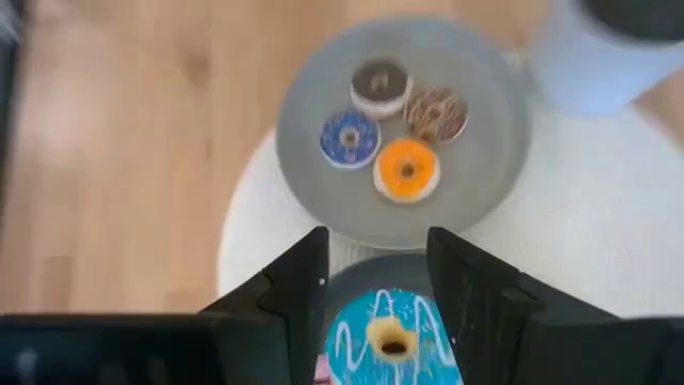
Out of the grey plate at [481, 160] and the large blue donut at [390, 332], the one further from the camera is the grey plate.
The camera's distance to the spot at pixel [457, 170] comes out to 262 mm.
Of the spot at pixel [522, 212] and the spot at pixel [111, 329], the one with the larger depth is the spot at pixel [522, 212].
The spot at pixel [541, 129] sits 261 mm from the camera.
